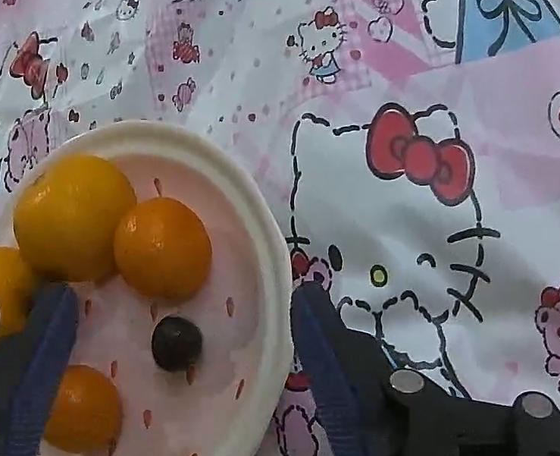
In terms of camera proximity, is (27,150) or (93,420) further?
(27,150)

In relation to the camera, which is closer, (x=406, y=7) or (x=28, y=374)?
(x=28, y=374)

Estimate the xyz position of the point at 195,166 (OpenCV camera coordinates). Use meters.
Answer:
(-0.037, -0.027, 0.202)

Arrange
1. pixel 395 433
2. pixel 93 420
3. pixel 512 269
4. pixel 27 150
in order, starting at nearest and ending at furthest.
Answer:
pixel 395 433 → pixel 512 269 → pixel 93 420 → pixel 27 150

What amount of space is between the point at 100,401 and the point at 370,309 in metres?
0.12

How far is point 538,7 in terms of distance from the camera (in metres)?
0.15

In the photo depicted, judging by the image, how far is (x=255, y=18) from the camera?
21.5 centimetres

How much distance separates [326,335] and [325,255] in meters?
0.08

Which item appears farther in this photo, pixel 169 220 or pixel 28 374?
pixel 169 220

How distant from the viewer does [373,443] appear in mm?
73

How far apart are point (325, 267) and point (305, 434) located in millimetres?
64

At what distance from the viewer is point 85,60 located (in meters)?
0.25

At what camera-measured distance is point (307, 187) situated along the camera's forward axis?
184 mm

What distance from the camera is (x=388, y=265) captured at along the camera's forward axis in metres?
0.16

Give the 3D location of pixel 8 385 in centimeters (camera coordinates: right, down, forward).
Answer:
(-4.9, 3.1, 7.4)

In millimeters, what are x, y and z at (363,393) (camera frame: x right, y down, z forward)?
(16, 31, 83)

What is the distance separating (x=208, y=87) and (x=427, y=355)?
15.9 centimetres

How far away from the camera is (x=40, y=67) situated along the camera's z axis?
0.27m

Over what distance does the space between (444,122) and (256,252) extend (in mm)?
88

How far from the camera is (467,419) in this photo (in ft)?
0.26

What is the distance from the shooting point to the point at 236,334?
0.633 feet

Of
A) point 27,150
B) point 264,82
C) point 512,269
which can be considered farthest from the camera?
point 27,150

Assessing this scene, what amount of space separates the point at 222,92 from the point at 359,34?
0.07 m
